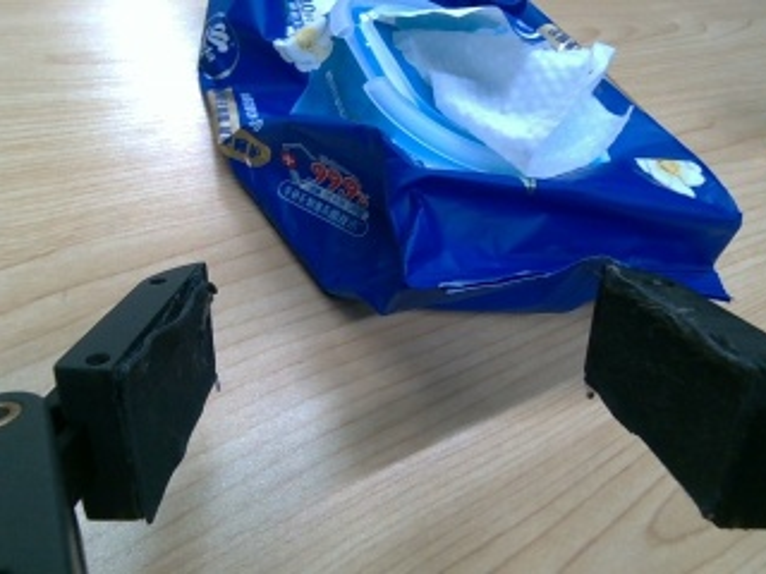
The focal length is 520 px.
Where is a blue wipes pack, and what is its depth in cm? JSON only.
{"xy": [544, 175], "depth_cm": 12.9}
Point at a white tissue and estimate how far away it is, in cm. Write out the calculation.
Pixel: (513, 87)
Edge pixels: (424, 78), (622, 123)
Size in the image = √((622 − 424)² + (123 − 78)²) = 203 px
Actual size ≈ 6.1 cm
Depth = focal length × actual size ÷ size in the image = 520 × 6.1 ÷ 203 = 15.6 cm
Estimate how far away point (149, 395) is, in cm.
7.2
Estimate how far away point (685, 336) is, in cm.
7.3
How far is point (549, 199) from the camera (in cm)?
11.9
